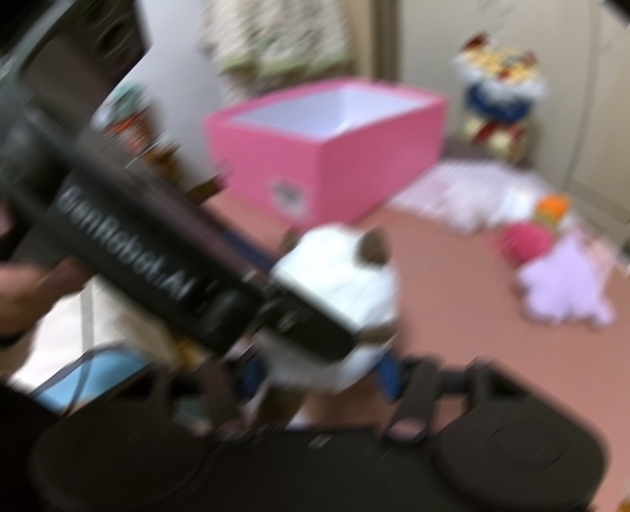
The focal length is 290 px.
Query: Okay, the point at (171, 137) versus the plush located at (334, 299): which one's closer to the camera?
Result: the plush located at (334, 299)
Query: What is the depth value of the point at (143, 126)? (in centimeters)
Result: about 100.1 centimeters
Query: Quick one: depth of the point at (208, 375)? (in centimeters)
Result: about 8.1 centimeters
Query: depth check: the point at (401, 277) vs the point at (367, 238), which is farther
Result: the point at (401, 277)
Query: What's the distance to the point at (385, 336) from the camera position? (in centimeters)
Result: about 12.2 centimeters
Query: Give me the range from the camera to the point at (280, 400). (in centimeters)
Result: about 12.6 centimeters
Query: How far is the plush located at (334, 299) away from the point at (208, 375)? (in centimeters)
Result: about 6.4 centimeters
